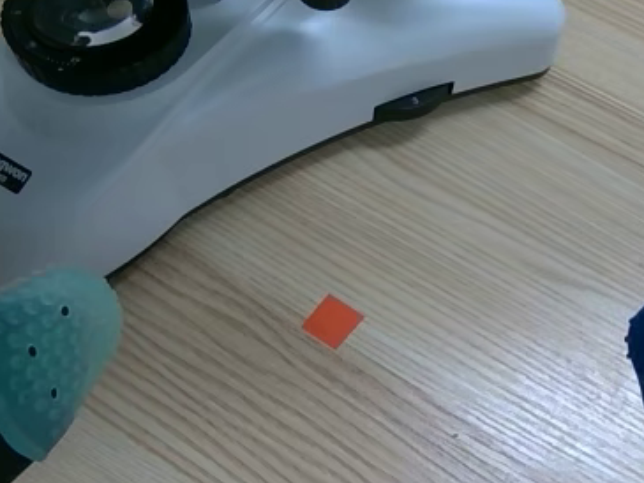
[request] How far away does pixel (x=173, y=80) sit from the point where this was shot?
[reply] 27.0 centimeters
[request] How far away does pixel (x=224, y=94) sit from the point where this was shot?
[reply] 27.8 centimeters
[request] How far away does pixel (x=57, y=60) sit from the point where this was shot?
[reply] 26.3 centimeters
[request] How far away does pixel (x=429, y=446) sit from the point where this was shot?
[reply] 26.7 centimeters
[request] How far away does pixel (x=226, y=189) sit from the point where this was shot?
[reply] 31.4 centimeters
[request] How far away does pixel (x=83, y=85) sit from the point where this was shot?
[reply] 26.3 centimeters
